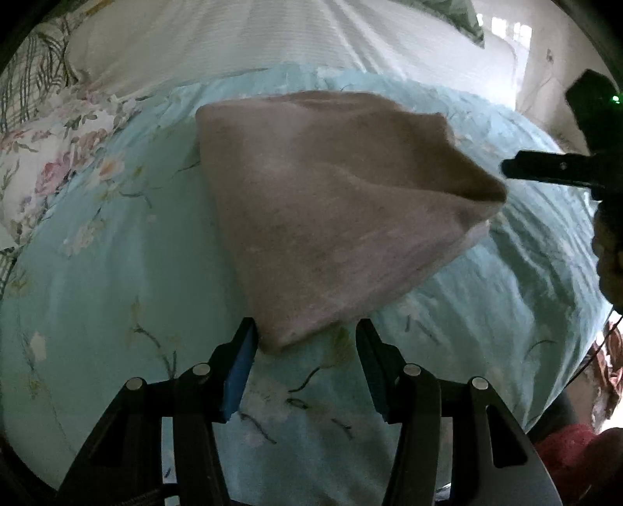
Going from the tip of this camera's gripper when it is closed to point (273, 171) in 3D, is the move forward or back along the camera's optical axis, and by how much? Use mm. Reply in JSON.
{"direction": "forward", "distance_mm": 35}

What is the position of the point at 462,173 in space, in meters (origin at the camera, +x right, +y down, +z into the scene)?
(0.135, -0.077, 0.167)

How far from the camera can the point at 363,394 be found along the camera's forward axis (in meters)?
0.118

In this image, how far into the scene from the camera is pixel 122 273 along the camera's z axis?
0.163 metres

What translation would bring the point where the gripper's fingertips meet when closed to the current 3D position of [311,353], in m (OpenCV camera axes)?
(0.003, 0.018, 0.002)

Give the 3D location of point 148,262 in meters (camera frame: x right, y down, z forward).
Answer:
(-0.132, 0.000, 0.170)

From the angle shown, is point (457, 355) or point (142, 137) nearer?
point (457, 355)

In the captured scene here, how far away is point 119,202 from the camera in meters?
0.218

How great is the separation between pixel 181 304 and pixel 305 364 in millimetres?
93

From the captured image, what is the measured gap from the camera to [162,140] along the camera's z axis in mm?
289

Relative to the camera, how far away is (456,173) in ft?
0.555

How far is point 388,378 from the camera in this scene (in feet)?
0.243

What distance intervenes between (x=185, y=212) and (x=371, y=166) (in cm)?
17.1

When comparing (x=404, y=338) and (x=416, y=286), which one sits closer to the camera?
(x=404, y=338)

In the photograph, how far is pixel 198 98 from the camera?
1.168ft

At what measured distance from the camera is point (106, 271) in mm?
163

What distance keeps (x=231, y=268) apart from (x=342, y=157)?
0.126 meters

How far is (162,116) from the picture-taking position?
1.080ft

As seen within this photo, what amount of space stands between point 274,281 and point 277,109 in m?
0.212

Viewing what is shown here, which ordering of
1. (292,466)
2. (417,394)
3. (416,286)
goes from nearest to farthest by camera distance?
(417,394) < (292,466) < (416,286)

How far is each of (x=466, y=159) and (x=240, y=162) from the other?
194 millimetres

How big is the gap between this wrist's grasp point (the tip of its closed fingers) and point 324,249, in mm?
43

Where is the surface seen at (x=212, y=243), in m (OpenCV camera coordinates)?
(-0.075, -0.015, 0.180)

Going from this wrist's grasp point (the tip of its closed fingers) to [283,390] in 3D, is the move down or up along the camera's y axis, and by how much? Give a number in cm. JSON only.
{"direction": "down", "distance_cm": 3.6}

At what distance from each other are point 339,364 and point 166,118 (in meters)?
0.461

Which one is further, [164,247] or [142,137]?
[142,137]

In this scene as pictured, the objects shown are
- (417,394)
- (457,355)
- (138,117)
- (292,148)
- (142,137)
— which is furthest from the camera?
(138,117)
